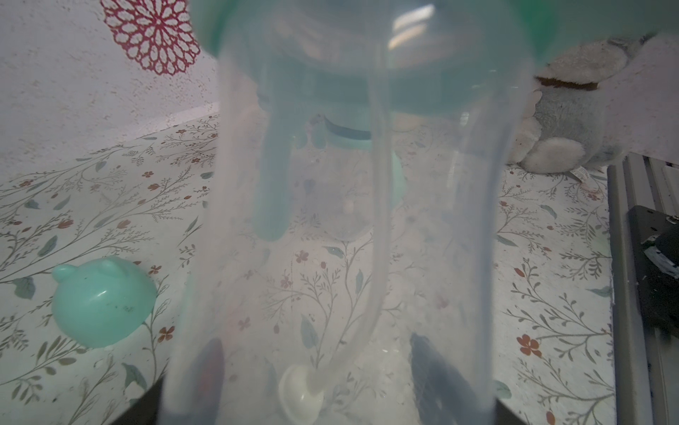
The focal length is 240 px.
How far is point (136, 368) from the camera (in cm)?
19.7
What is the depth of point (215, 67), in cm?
54.8
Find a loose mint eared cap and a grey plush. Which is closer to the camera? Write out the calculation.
Loose mint eared cap: pixel (102, 301), depth ≈ 19.0 cm
Grey plush: pixel (573, 121), depth ≈ 34.6 cm
Comparison: 19.0 < 34.6
Closer to the camera: loose mint eared cap
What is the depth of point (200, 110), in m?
0.56
